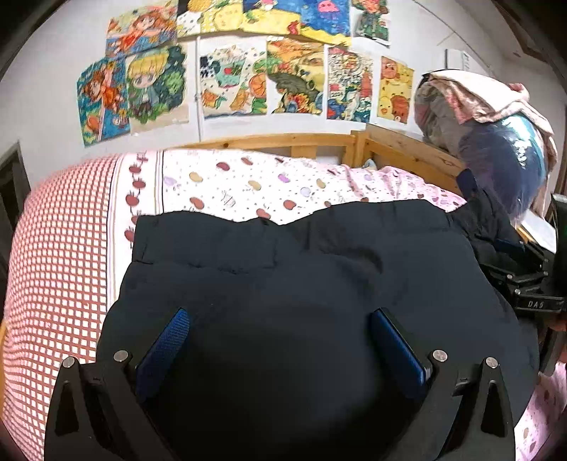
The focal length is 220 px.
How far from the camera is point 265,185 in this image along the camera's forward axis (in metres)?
0.316

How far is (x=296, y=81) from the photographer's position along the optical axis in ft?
2.383

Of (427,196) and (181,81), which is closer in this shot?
(427,196)

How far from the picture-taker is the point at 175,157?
274mm

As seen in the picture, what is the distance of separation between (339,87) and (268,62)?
13.71 inches

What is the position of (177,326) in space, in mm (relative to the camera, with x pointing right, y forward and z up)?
(-52, 97, -40)

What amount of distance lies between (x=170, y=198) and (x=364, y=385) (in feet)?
0.885

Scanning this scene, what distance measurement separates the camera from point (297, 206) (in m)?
0.315

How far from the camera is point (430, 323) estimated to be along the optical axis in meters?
0.118

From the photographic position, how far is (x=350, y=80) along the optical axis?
2.519 ft

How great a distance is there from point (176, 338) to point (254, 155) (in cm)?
31.8

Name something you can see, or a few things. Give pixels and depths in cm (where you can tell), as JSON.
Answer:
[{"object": "dark garment", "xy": [300, 269]}, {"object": "bedsheet", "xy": [248, 184], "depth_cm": 30.6}, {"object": "wooden bed rail", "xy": [283, 141], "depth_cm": 83.3}]

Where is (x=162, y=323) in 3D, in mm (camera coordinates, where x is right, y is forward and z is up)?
(-55, 87, -36)

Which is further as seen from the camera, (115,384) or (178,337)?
(178,337)

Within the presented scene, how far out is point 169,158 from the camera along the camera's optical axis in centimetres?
26.8

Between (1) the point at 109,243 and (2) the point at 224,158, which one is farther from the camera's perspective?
(2) the point at 224,158

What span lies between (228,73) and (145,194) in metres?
0.735

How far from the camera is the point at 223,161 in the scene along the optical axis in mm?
306
